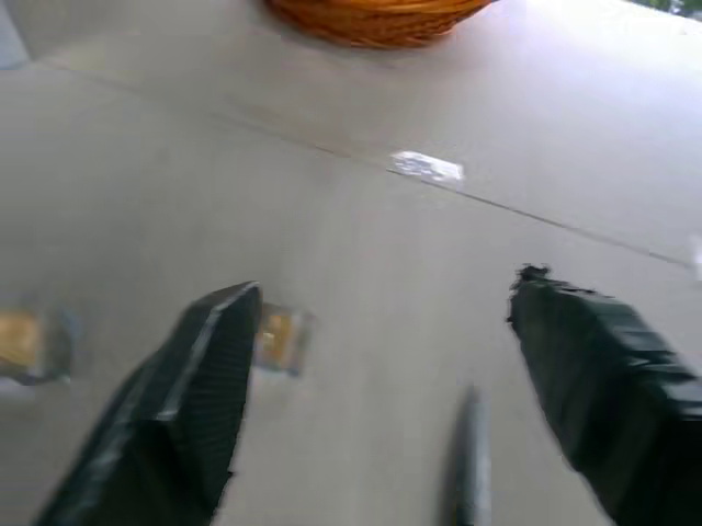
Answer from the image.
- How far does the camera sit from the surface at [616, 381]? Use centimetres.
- 6.5 cm
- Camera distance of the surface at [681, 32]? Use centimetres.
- 51.1 cm
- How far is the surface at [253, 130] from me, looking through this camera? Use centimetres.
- 30.8 cm
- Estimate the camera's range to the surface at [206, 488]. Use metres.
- 0.067 m
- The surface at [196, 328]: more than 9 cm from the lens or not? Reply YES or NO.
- NO
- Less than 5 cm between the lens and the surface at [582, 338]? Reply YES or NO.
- NO
